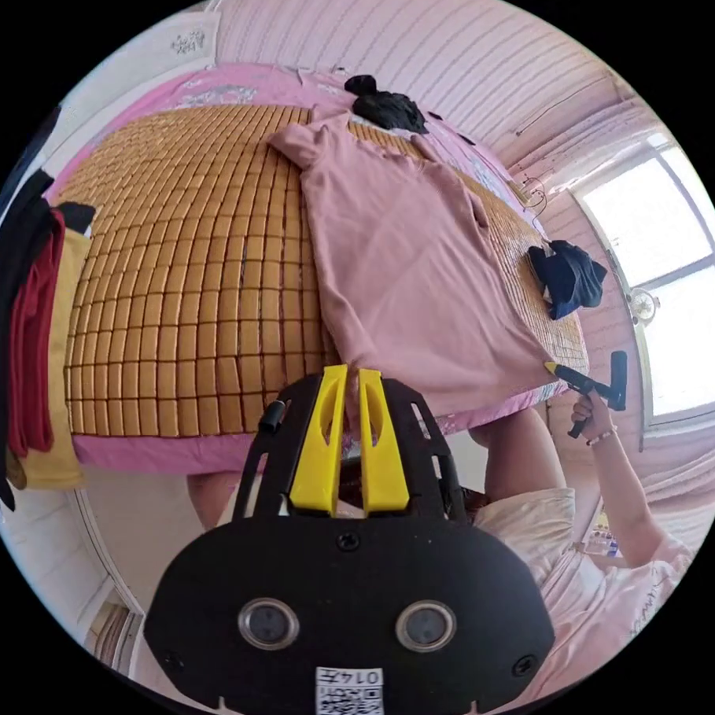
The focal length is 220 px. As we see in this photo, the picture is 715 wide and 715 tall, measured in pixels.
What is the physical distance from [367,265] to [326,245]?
68mm

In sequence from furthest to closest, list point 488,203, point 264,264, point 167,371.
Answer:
point 488,203 > point 264,264 > point 167,371

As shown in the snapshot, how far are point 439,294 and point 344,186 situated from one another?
10.18 inches

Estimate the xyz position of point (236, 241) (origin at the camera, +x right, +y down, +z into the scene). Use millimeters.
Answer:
(-166, -162, 256)

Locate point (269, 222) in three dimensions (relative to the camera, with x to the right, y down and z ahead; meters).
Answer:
(-0.130, -0.200, 0.280)

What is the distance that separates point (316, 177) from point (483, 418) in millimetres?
544

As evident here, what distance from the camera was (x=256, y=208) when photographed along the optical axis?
27.9 centimetres

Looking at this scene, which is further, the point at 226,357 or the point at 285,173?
the point at 285,173

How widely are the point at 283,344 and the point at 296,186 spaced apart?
0.980 feet

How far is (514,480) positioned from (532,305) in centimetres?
55.7

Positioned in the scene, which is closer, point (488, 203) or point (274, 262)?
point (274, 262)

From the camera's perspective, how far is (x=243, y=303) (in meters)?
0.24

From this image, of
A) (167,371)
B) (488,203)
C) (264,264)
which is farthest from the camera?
(488,203)

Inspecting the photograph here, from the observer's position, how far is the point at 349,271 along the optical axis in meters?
0.31

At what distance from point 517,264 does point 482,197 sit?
0.34 m

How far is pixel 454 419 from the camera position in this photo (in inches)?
13.43

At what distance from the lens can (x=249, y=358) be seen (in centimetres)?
23.4

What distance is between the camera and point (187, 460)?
0.20 metres

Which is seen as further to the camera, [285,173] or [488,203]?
[488,203]

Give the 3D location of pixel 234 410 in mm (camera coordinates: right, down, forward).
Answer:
(-135, 57, 216)

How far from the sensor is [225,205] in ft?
0.86

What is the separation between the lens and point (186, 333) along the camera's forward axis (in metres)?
0.21

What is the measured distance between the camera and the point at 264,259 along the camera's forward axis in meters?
0.27
